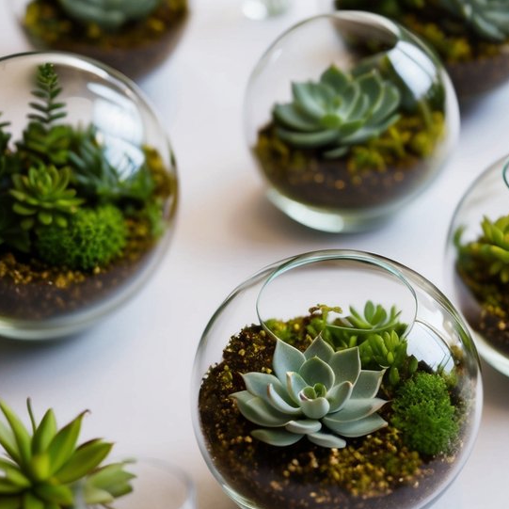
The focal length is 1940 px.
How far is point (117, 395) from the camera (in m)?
1.098
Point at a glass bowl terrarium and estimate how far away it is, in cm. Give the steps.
Position in the image: (335, 394)
Edges: (227, 493), (444, 298)
Span in pixels = √((444 - 227)² + (493 - 298)²) = 292 px
Physical span ≈ 14.8 cm
Depth = focal length × physical span / span in pixels = 1940 × 14.8 / 292 = 98.3 cm
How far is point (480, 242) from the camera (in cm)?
108.5
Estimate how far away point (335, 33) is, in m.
1.216
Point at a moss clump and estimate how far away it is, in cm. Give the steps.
Position in the image: (84, 239)
Edges: (37, 252), (125, 226)
Span in pixels = √((125 - 37)² + (252 - 226)²) = 92 px
Physical span ≈ 5.3 cm
Depth = focal length × physical span / span in pixels = 1940 × 5.3 / 92 = 111.8 cm
